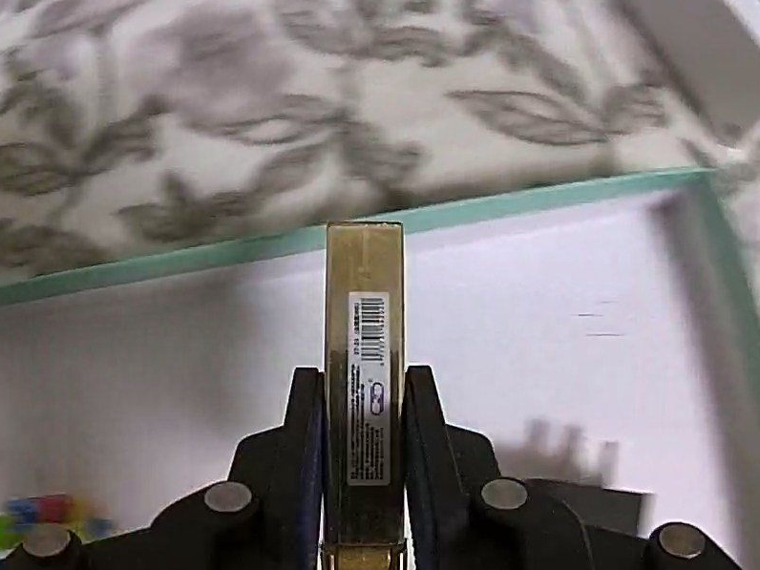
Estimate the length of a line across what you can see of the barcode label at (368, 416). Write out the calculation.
Physical size ≈ 3.7 cm
Opposite edges: (368, 485), (370, 292)
Size in the image = sqrt((370 - 368)^2 + (485 - 292)^2) = 193 px
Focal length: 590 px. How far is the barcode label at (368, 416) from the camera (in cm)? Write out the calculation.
Distance from the camera = focal length * physical size / size in the image = 590 * 3.7 / 193 = 11.3 cm
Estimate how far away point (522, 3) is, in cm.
24.4
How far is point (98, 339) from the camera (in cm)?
19.5
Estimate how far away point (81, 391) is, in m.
0.188
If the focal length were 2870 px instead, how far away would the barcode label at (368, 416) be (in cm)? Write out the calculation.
Distance from the camera = focal length * physical size / size in the image = 2870 * 3.7 / 193 = 55.0 cm
